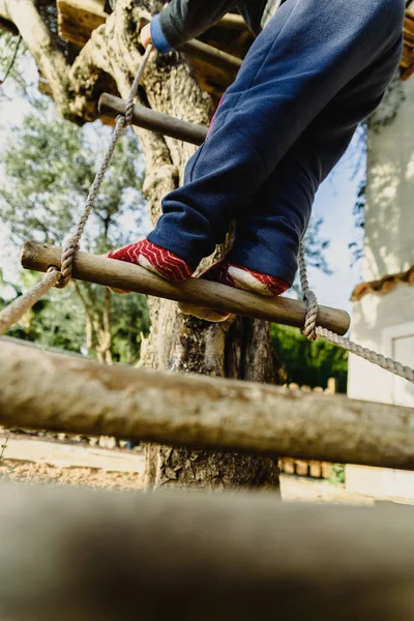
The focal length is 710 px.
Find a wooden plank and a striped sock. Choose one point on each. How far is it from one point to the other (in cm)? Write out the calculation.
Wooden plank: pixel (180, 292), depth ≈ 99.1 cm
Striped sock: pixel (236, 282), depth ≈ 102.4 cm
Offset across the image ≈ 8.1 cm
Depth offset = 102.4 - 99.1 = 3.3 cm
Distance = √(offset across the image² + depth offset²) = √(8.1² + 3.3²) = 8.7 cm
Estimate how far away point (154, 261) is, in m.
0.965
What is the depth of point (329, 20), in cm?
98.5
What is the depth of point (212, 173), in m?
0.975
